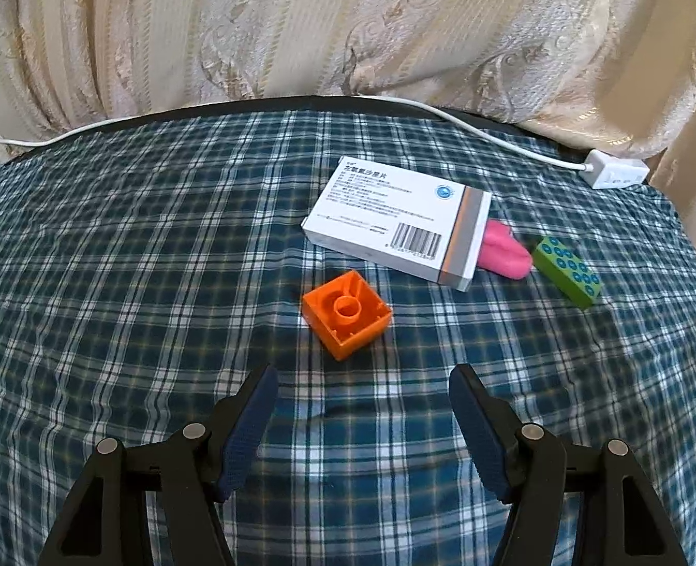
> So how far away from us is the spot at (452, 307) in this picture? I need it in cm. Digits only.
18.1
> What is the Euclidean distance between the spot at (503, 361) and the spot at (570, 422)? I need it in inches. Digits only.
2.3
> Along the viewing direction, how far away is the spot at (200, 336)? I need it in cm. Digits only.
15.7
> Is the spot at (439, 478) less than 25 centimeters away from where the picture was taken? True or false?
true
